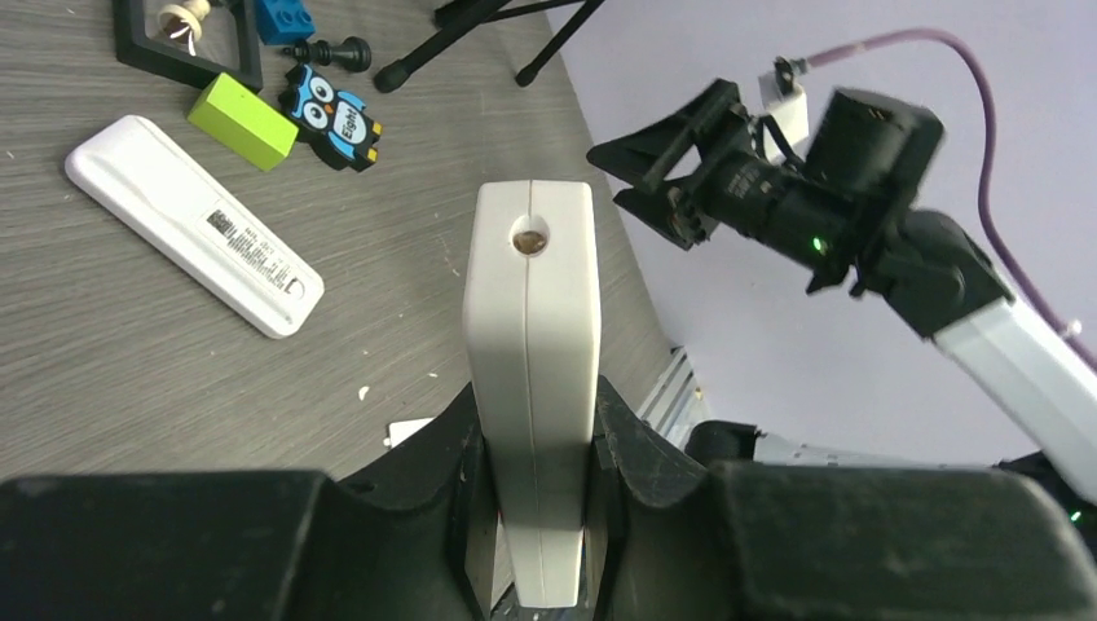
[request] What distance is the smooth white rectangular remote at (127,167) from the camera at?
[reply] approx. 26.7 cm
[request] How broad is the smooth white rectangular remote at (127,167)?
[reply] approx. 4.8 cm
